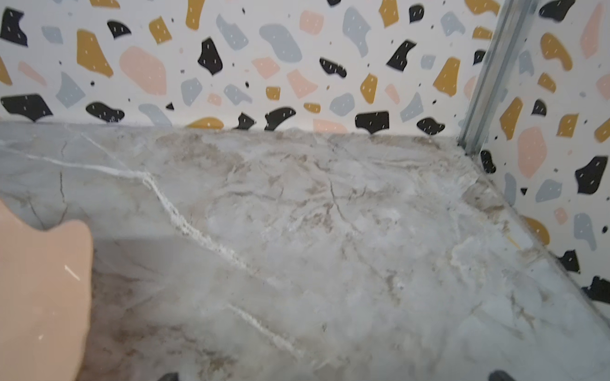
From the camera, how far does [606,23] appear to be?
30.2cm

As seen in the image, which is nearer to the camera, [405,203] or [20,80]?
[405,203]

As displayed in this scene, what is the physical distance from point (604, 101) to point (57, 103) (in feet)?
2.25

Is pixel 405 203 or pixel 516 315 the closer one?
pixel 516 315

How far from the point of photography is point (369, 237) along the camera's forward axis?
0.30 m

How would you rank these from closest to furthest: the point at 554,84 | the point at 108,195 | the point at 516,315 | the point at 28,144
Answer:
1. the point at 516,315
2. the point at 108,195
3. the point at 554,84
4. the point at 28,144

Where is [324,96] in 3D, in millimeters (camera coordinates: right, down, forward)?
(33, -132, 482)

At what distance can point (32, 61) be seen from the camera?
45.5 centimetres

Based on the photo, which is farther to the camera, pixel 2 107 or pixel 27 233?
pixel 2 107

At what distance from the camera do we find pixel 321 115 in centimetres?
49.7

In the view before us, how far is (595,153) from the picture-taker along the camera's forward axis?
0.30 metres

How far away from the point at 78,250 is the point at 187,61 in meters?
0.33

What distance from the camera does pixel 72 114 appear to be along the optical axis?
49.4 centimetres

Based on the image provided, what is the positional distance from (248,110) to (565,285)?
1.451 ft

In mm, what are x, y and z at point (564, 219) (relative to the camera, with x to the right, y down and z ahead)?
(306, 32, 336)

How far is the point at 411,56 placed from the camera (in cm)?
45.2

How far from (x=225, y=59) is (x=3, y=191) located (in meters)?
0.28

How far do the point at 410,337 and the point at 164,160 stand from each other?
32.9 cm

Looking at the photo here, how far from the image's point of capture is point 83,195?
33.6 centimetres

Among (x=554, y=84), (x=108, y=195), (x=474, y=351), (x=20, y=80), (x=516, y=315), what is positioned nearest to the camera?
(x=474, y=351)

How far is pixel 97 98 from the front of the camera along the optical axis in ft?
1.58

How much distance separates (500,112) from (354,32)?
247 millimetres

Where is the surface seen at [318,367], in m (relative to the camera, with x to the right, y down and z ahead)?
(0.010, 0.111, 0.200)
